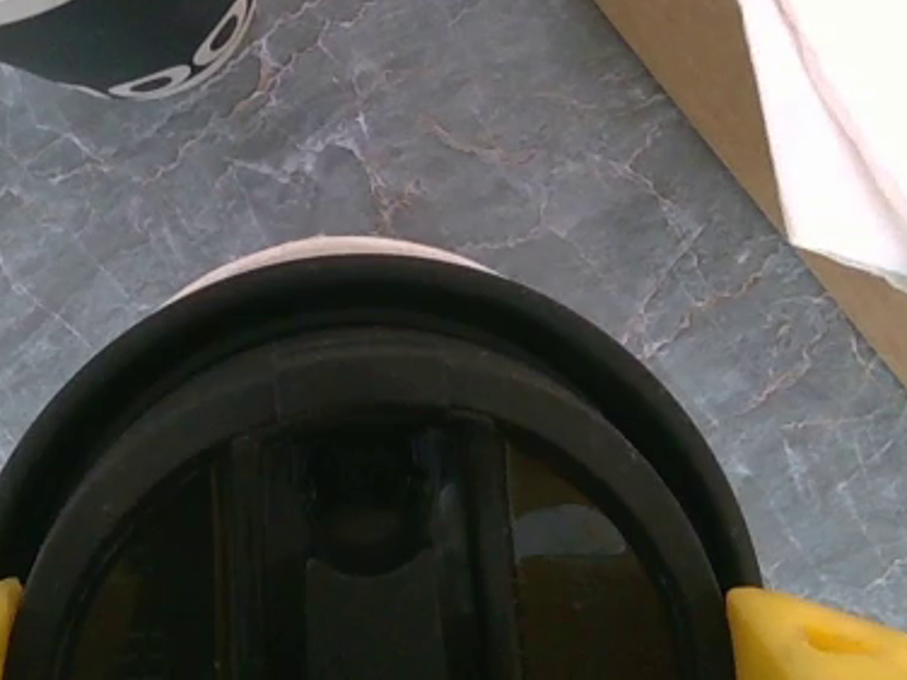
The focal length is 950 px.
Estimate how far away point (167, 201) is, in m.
0.24
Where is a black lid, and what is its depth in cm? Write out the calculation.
Pixel: (370, 608)
Edges: (27, 593), (720, 593)
Span in pixels = 720 - 27 = 693 px
Real span ≈ 6.3 cm
Distance from the camera = focal length × real span / span in pixels = 950 × 6.3 / 693 = 8.6 cm
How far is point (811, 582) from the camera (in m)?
0.23
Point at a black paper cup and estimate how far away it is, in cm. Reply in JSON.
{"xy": [141, 6], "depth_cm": 17.1}
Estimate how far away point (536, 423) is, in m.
0.09
